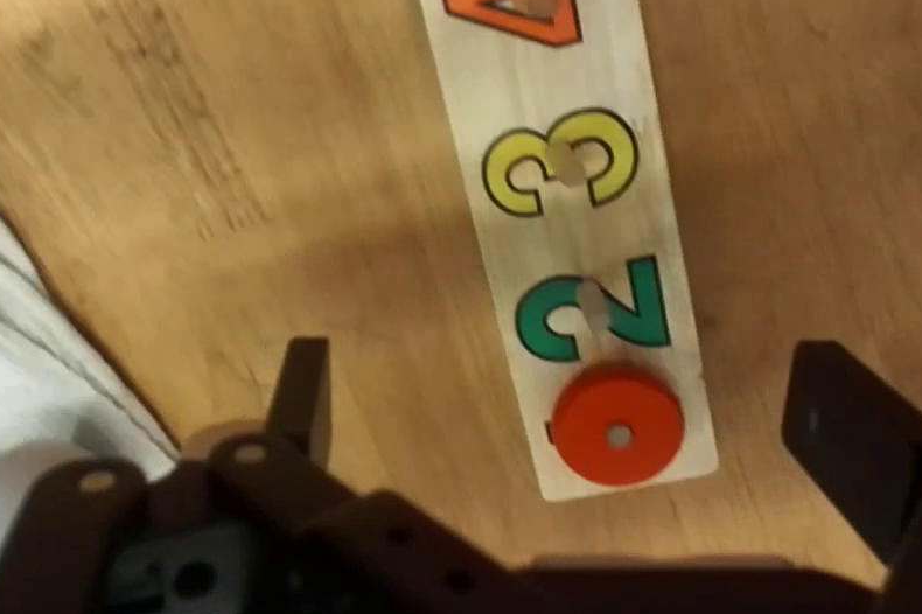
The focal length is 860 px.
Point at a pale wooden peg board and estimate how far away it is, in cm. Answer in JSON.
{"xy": [455, 89], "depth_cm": 23.6}
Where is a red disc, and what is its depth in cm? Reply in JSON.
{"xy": [619, 451], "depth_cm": 24.9}
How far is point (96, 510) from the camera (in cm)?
10.1
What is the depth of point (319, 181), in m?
0.248
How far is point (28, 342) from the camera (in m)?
0.258
